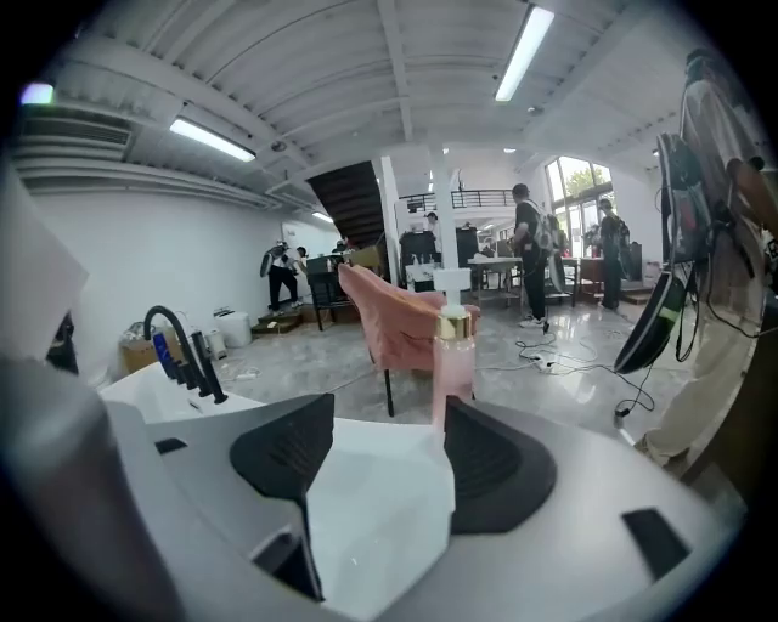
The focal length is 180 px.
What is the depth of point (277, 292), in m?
3.26
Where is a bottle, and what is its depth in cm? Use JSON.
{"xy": [455, 344], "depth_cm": 17.8}
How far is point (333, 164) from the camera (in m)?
2.59
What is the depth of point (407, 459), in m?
0.23
